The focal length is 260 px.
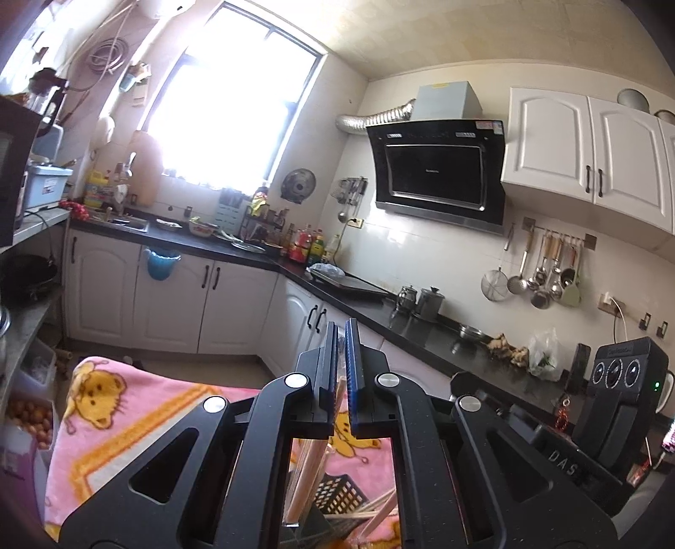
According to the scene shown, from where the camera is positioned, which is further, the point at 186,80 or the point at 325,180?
the point at 325,180

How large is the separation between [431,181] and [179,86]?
6.129 ft

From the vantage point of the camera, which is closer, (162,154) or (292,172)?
(162,154)

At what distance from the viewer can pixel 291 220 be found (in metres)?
2.07

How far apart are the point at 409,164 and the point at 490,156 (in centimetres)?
52.2

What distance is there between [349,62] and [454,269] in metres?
2.18

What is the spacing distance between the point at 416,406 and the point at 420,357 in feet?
2.77

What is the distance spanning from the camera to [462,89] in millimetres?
1087

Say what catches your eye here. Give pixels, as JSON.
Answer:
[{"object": "basket", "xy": [333, 494]}, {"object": "black counter", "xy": [422, 334]}]

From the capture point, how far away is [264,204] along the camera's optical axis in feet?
6.02

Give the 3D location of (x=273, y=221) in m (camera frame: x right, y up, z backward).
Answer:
(-0.483, 0.362, -1.927)

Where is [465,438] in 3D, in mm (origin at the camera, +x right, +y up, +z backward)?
(35, -46, -54)

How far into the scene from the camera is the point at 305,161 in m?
2.04

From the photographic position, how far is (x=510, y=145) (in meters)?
0.90

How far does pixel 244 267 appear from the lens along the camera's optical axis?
4.572 feet

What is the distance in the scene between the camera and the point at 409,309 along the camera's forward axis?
1342 mm

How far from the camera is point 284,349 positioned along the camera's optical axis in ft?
4.66

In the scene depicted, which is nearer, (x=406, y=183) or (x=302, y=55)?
(x=406, y=183)
